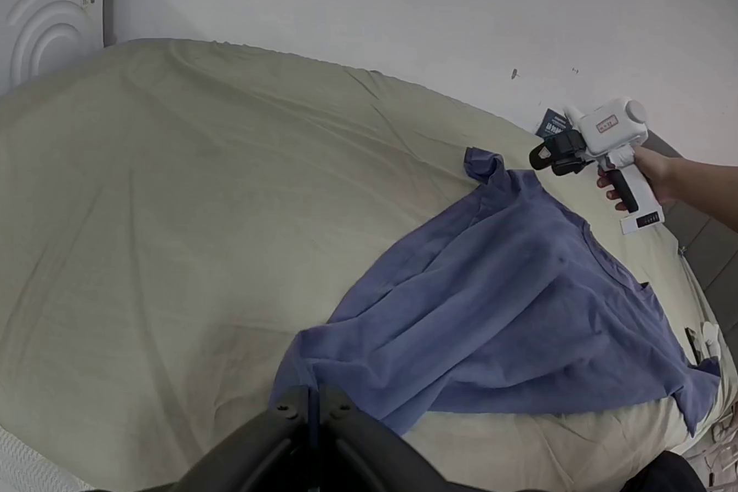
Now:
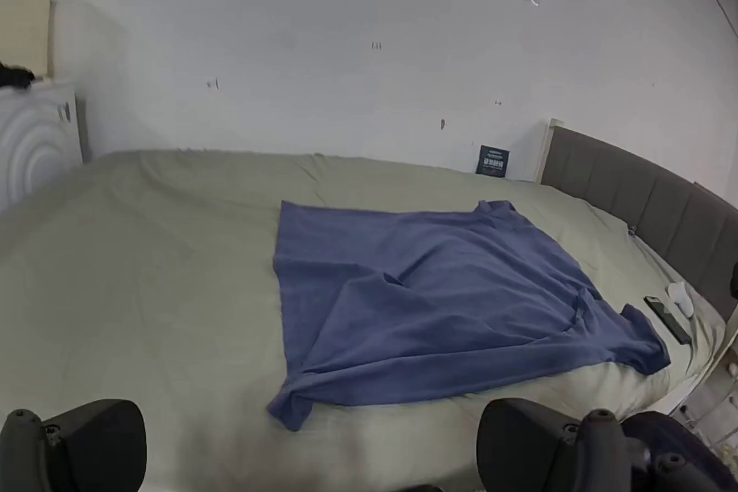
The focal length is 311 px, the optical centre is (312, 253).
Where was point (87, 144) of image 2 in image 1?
[111, 29]
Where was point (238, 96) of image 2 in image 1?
out of view
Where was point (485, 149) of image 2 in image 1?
[550, 114]
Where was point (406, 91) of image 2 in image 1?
[482, 27]
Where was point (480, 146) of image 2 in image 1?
[547, 108]
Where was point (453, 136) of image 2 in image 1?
[521, 91]
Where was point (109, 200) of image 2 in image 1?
[122, 83]
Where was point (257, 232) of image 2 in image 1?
[303, 138]
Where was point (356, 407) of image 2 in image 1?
[428, 421]
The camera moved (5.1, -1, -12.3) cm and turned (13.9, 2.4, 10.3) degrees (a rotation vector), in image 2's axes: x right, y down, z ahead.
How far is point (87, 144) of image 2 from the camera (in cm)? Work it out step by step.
Match in image 1: (111, 29)
Lens distortion: too large to triangulate
Estimated depth ~ 117.4 cm
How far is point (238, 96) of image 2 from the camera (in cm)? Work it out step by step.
Match in image 1: out of view, so can't triangulate
Estimated depth ~ 113.7 cm
